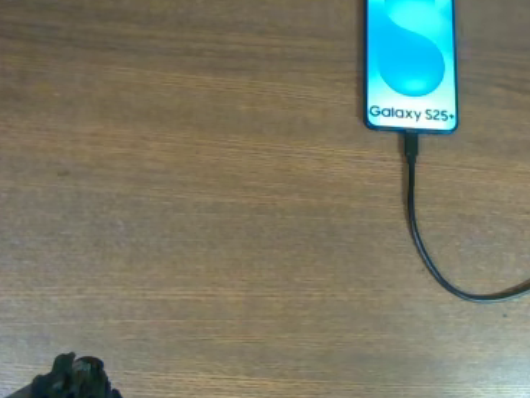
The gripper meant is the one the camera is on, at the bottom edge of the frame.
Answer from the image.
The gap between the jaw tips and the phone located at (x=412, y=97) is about 30.9 cm.
